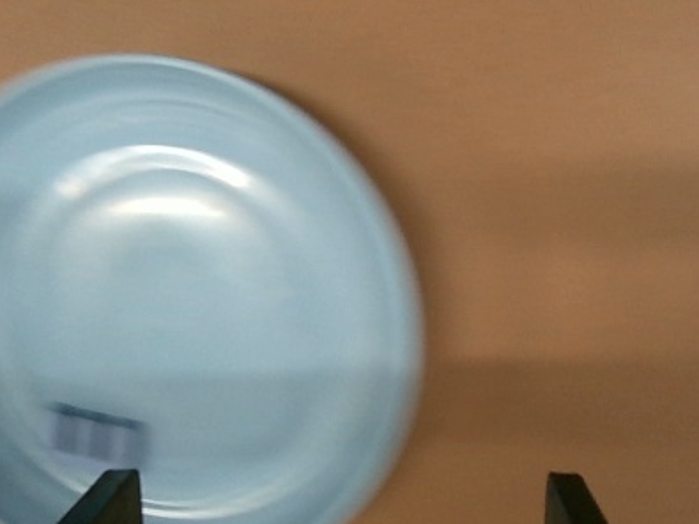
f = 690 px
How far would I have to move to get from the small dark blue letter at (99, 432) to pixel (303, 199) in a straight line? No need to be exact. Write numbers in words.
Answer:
Thirteen centimetres.
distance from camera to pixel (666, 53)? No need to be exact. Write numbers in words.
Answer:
Twenty-four centimetres.
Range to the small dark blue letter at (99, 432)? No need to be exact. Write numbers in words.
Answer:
Twenty-eight centimetres.
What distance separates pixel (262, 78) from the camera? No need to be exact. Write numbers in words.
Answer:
Twenty-six centimetres.
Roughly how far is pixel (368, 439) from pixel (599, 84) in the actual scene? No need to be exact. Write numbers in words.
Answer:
Sixteen centimetres.
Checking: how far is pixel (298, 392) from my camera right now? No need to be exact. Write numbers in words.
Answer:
Twenty-seven centimetres.
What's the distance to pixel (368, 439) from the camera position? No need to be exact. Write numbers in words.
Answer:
Twenty-five centimetres.
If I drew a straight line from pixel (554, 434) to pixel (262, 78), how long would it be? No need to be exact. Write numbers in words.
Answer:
Eighteen centimetres.
